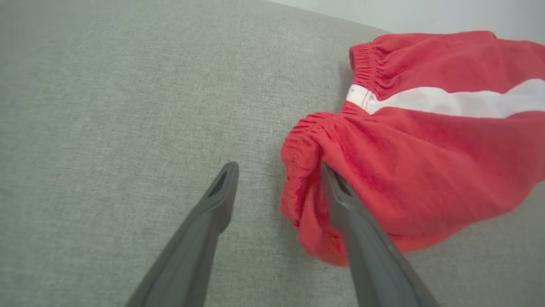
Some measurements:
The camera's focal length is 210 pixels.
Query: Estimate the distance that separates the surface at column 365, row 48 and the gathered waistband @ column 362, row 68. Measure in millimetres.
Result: 27 millimetres
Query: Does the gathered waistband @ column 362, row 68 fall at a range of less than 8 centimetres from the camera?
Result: No
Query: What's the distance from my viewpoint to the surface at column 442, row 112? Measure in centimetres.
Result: 14.7 centimetres
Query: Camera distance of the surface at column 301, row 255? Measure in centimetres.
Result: 12.0 centimetres
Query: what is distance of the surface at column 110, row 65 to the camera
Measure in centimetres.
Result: 16.2 centimetres
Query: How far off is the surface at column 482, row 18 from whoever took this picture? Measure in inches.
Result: 19.4 inches
